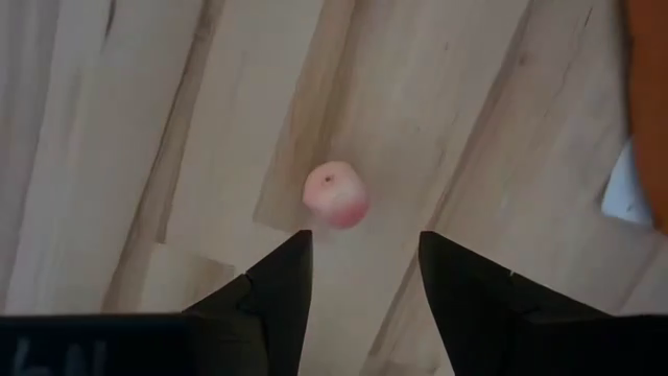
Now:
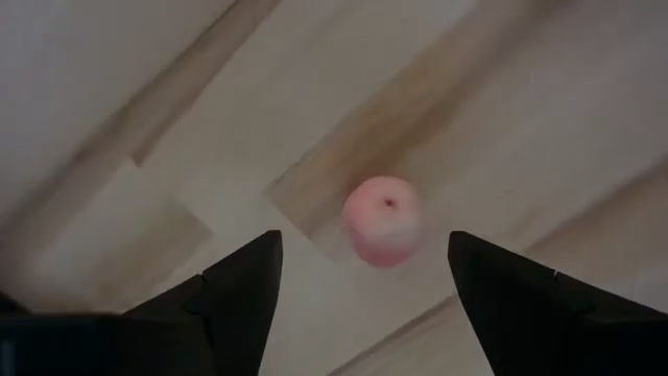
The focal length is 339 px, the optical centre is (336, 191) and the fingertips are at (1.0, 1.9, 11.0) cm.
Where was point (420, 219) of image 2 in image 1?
[358, 181]
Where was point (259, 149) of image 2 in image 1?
[235, 191]
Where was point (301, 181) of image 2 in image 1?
[273, 197]
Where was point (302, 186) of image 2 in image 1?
[275, 201]
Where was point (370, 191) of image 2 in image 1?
[316, 178]
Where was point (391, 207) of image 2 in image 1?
[331, 180]
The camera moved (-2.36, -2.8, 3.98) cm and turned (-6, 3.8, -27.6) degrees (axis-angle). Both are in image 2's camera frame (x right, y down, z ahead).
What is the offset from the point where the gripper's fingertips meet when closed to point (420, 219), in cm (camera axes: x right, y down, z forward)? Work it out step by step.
Match in image 1: (358, 181)
Lens distortion: small
Without the rotation = (358, 181) rotated by (6, -3.8, 27.6) degrees = (347, 153)
Shift in x = 347 − 420 = -73 px
Pixels from centre = 347 − 336 = 11 px
Depth = (focal length × move right − pixels from centre × move ahead) / shift = (339 × (-2.36) − 11 × 3.98) / (-73) = (-800.04 − 43.78) / (-73) = -843.82 / (-73) = 11.6 cm
Right of the camera = (x − centre x) × depth / focal length = (420 − 336) × 11.6 / 339 = 2.9 cm
Down from the camera = (y − centre y) × depth / focal length = (219 − 191) × 11.6 / 339 = 1.0 cm
From the fingertips = (right, down, depth) − fingertips = (2.9, 1.0, 11.6) − (1.0, 1.9, 11.0) = (1.9, -0.9, 0.6) cm
Between the fingers? maybe
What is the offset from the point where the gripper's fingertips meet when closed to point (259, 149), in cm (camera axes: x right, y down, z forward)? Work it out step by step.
Match in image 1: (235, 191)
Lens distortion: small
Without the rotation = (235, 191) rotated by (6, -3.8, 27.6) degrees = (230, 102)
Shift in y = 102 − 149 = -47 px
Pixels from centre = 102 − 191 = -89 px
Depth = (focal length × move down − pixels from centre × move ahead) / shift = (339 × (-2.8) − (-89) × 3.98) / (-47) = (-949.2 − (-354.22)) / (-47) = -594.98 / (-47) = 12.7 cm
Right of the camera = (x − centre x) × depth / focal length = (259 − 336) × 12.7 / 339 = -2.9 cm
Down from the camera = (y − centre y) × depth / focal length = (149 − 191) × 12.7 / 339 = -1.6 cm
From the fingertips = (right, down, depth) − fingertips = (-2.9, -1.6, 12.7) − (1.0, 1.9, 11.0) = (-3.9, -3.5, 1.7) cm
Between the fingers? no
